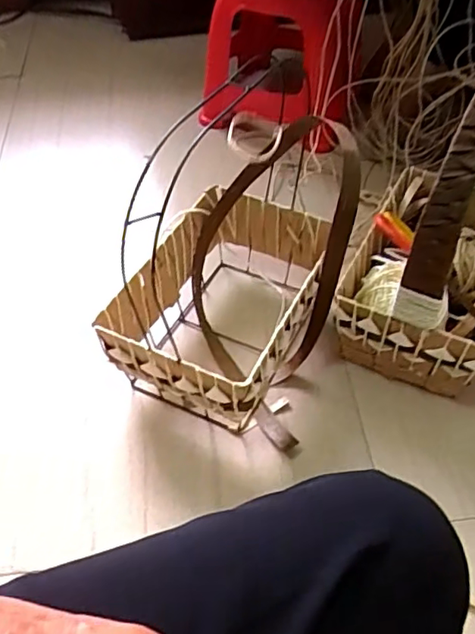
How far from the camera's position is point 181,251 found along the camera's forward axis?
946 mm

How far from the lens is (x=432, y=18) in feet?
3.513

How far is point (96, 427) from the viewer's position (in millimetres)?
2016

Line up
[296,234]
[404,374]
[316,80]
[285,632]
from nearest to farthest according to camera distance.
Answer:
[285,632], [404,374], [296,234], [316,80]

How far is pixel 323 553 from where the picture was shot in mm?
303

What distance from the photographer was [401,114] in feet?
3.856

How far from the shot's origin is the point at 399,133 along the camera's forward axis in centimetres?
120.2

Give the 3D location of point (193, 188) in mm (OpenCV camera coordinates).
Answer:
(-69, -204, 957)

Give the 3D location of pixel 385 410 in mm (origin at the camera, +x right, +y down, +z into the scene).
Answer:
(223, 141, 880)

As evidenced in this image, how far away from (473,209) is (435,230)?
1.333ft

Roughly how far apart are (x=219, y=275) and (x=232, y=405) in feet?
1.207

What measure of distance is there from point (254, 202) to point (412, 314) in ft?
1.091

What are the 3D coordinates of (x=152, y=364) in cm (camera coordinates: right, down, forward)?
(-11.0, 6.2, 77.4)

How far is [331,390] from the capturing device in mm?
898

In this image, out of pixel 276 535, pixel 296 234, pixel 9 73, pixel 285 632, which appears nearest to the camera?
pixel 285 632

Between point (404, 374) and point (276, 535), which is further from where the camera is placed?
point (404, 374)

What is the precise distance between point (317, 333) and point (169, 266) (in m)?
0.241

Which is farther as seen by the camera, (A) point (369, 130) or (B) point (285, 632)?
(A) point (369, 130)

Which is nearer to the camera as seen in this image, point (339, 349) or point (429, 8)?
point (339, 349)

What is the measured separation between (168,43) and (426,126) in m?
0.763

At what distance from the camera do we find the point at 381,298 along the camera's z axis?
83.2 cm

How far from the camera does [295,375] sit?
896mm

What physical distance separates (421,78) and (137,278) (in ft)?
2.214
